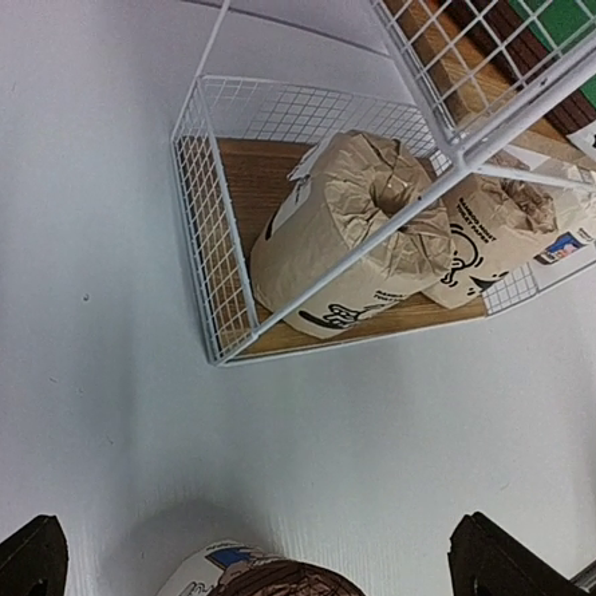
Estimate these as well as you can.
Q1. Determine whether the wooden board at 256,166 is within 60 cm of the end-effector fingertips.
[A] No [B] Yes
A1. B

